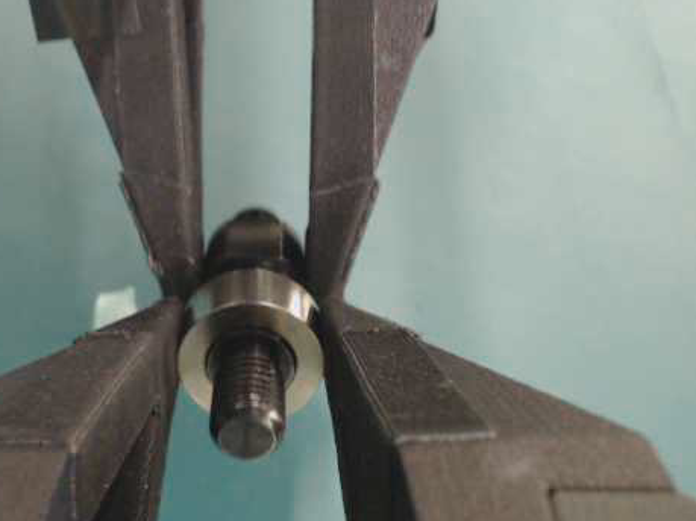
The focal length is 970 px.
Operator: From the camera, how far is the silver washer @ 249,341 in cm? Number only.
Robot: 14.9
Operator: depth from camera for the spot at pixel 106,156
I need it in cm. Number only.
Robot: 28.2
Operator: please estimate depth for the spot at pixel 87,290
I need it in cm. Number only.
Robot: 25.9
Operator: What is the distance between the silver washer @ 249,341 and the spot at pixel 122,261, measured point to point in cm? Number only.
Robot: 12.6
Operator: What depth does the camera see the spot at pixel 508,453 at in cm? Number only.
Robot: 8.2
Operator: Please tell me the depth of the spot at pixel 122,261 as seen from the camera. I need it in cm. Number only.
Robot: 26.5
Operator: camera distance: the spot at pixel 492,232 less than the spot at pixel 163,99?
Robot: No
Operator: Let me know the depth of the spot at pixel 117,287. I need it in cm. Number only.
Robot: 26.0
